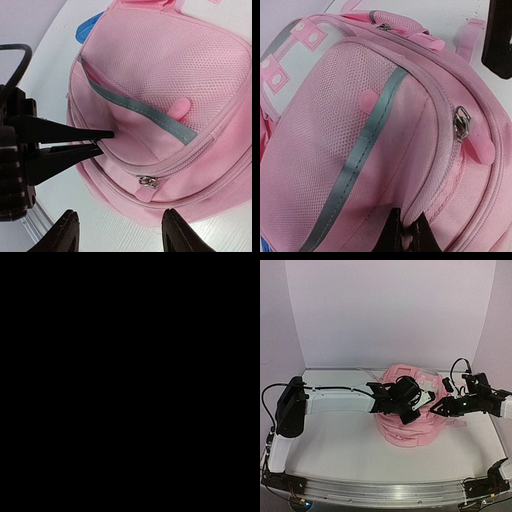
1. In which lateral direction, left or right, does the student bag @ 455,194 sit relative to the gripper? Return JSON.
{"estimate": "right"}
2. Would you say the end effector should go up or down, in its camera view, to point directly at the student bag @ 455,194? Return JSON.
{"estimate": "up"}
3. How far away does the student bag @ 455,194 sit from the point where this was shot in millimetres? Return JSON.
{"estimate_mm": 87}
